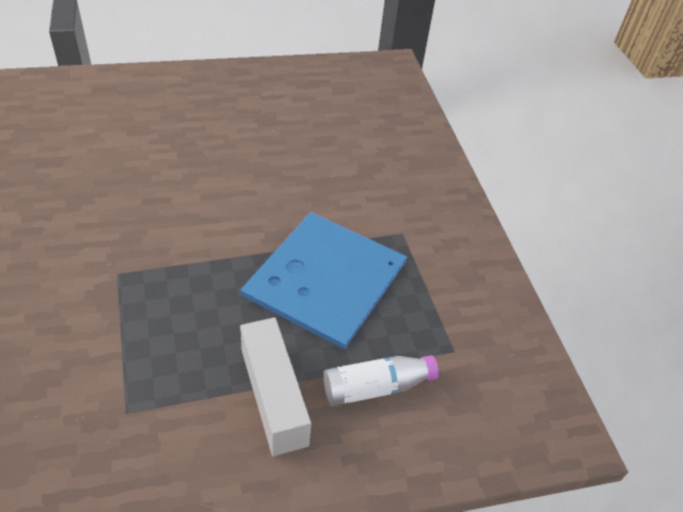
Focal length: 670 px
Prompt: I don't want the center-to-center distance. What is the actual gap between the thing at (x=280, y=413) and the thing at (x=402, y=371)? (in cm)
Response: 4

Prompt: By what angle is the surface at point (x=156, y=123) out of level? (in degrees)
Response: 0

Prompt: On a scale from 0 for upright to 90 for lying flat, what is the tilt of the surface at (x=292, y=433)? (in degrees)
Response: 1

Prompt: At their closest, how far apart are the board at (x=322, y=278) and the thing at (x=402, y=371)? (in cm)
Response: 4

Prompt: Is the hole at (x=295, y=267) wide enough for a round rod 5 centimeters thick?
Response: No.

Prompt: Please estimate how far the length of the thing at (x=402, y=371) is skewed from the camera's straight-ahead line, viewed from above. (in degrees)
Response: 70

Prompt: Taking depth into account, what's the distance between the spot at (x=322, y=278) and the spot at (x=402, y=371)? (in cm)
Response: 20

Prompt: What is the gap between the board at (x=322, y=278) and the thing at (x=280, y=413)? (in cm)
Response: 4

